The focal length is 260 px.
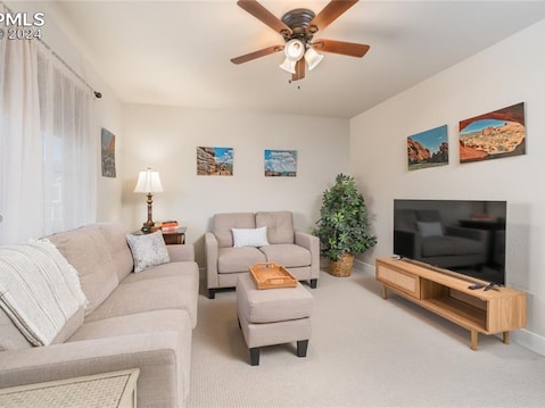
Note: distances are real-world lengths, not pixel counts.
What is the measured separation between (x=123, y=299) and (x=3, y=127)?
1.17 m

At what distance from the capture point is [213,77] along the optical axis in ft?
9.13

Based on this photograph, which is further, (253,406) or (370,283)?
(370,283)

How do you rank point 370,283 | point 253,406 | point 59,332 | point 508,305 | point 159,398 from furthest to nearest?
point 370,283 → point 508,305 → point 253,406 → point 59,332 → point 159,398

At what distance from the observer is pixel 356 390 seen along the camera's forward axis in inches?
60.7

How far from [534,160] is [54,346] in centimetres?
309

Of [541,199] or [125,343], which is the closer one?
[125,343]

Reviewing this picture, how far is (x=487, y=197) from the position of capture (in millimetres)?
2315

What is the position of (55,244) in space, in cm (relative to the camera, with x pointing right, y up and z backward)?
(-127, -24, -146)

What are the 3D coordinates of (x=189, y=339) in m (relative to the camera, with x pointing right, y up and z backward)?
(-0.48, -0.78, -1.48)

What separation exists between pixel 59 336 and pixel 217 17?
6.97ft

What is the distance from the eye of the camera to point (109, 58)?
2.38m

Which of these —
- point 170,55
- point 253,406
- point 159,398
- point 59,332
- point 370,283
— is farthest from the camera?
point 370,283

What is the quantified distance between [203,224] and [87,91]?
211 cm

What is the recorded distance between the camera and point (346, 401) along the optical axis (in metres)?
1.46

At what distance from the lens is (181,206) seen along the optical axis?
372cm

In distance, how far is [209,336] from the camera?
2.09 meters

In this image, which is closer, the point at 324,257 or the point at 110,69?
the point at 110,69

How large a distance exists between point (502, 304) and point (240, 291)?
191 cm

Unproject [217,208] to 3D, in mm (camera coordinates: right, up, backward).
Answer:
(-831, -68, -3854)

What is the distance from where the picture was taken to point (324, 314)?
2.51 metres

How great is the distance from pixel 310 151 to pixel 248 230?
1656 millimetres

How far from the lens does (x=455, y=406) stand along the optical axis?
1.44m
